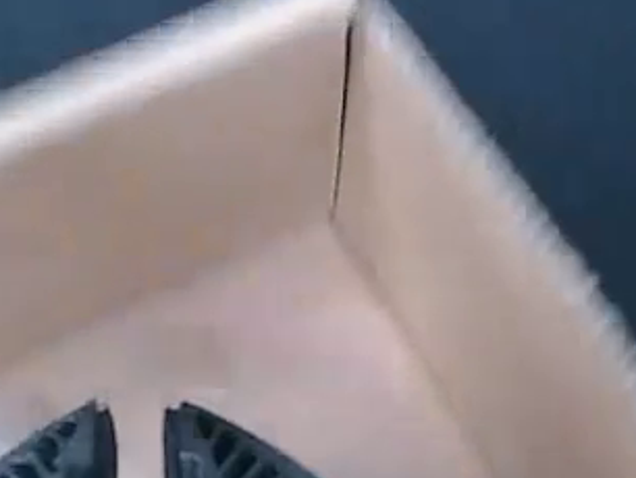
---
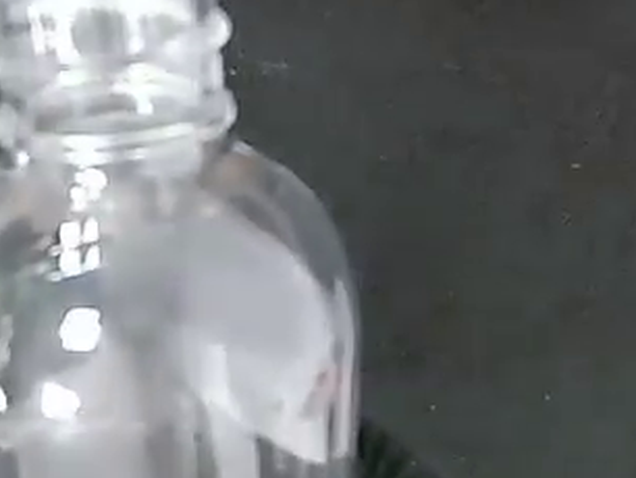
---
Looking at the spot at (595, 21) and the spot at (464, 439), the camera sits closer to the spot at (595, 21).
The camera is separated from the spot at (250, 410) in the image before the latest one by 6.9 in.
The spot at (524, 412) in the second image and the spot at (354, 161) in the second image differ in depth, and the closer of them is the spot at (354, 161) in the second image.
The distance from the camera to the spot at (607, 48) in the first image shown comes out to 8.0 in.
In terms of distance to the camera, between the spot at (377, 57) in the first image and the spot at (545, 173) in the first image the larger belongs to the spot at (545, 173) in the first image.
